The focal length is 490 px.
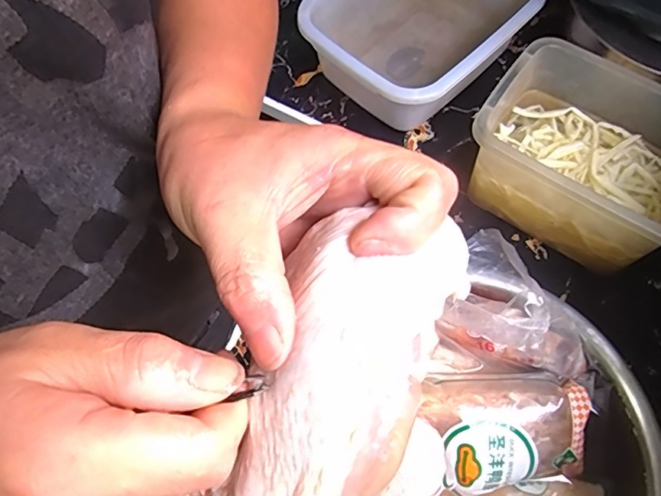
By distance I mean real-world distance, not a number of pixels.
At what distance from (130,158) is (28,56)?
0.078 metres

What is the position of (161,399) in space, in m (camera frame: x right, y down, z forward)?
(-0.050, 0.045, 0.147)

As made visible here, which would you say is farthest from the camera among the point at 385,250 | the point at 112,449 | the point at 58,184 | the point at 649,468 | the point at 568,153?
the point at 568,153

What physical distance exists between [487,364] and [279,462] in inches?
14.08

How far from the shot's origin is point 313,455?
0.147 m

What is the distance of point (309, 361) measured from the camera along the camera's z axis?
153 mm

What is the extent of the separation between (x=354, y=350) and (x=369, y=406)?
0.057 feet

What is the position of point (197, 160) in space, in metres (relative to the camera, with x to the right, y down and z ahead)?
(-0.049, -0.032, 0.185)

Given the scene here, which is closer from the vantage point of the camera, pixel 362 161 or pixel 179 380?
pixel 179 380

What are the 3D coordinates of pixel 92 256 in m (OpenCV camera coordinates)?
(-0.123, 0.005, 0.258)

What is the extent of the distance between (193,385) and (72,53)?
14.7 cm

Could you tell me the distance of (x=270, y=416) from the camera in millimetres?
155

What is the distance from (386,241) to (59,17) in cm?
15.4

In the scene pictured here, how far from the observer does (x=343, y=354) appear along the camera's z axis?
15.3 cm

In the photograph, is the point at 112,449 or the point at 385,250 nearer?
the point at 112,449

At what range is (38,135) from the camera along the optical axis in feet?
0.730

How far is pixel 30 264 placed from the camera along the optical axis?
8.96 inches

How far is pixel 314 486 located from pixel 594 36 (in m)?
0.590

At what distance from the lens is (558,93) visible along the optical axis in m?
0.593

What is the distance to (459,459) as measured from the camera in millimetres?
414

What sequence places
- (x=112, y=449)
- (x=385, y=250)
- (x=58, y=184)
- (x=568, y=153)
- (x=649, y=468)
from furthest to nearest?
(x=568, y=153)
(x=649, y=468)
(x=58, y=184)
(x=385, y=250)
(x=112, y=449)

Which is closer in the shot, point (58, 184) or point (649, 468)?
point (58, 184)

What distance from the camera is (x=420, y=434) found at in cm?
42.2
